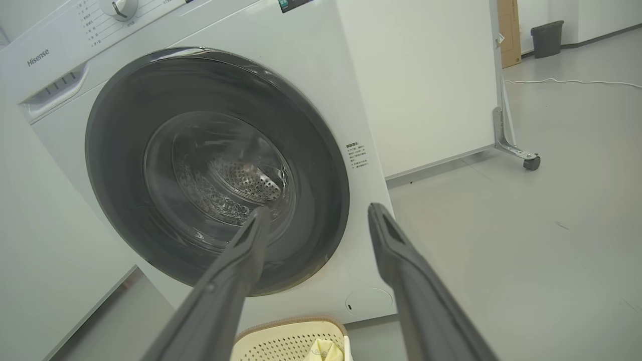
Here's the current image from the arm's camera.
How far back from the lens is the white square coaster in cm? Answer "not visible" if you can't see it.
not visible
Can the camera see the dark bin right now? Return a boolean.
true
